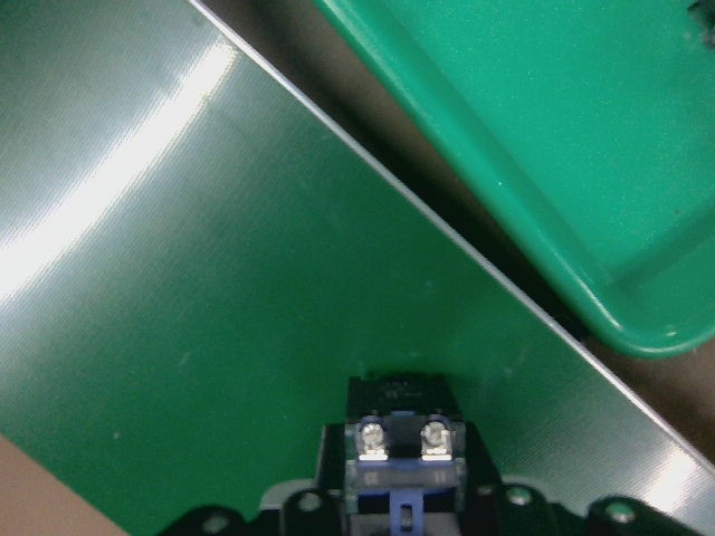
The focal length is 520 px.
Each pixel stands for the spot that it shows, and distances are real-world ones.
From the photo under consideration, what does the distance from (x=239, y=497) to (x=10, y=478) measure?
0.579 feet

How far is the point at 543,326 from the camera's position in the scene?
149 mm

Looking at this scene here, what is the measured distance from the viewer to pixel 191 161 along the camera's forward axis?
0.148 m

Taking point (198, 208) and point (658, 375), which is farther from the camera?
point (658, 375)

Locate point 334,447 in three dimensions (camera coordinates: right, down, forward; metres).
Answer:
(-0.008, 0.050, 0.140)

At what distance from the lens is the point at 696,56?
0.633 feet

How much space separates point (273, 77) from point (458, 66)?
9.0 cm

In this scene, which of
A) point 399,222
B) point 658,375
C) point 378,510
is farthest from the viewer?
point 658,375

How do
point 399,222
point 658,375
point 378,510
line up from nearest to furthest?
1. point 378,510
2. point 399,222
3. point 658,375

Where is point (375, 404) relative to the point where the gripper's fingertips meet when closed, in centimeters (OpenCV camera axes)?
(-0.8, -2.3, -2.2)

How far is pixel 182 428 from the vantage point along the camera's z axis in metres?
0.167

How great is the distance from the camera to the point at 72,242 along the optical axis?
157 millimetres

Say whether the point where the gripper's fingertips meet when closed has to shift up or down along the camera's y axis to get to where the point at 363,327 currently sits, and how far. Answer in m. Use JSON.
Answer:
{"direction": "up", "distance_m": 0.041}

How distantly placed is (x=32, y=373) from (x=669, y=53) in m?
0.253

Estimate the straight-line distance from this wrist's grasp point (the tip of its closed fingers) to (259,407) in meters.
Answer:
0.046

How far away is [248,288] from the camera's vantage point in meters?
0.155

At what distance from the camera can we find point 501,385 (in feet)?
0.505

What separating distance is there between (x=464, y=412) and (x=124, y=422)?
0.359 feet

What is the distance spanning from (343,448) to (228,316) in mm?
52

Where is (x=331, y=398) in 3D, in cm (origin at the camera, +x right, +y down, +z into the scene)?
(-1.0, 4.1, 16.0)

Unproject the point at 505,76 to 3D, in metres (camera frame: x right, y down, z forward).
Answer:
(0.055, -0.073, 0.201)

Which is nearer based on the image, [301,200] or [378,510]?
[378,510]

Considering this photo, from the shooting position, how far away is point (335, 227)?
149 mm

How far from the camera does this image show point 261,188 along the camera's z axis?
14.8 cm

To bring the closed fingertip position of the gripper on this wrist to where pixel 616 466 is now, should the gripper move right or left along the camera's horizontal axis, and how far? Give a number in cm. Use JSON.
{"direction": "right", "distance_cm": 6.6}

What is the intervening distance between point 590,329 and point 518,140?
0.079 m
